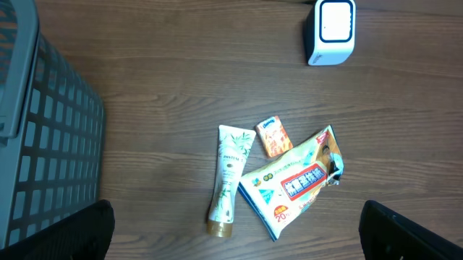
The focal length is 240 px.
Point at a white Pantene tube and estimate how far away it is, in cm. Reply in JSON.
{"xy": [235, 137], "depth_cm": 48.1}
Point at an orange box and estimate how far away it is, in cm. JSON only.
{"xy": [270, 130], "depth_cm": 48.3}
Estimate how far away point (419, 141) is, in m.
0.537
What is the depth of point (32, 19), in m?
0.220
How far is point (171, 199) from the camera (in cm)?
46.9
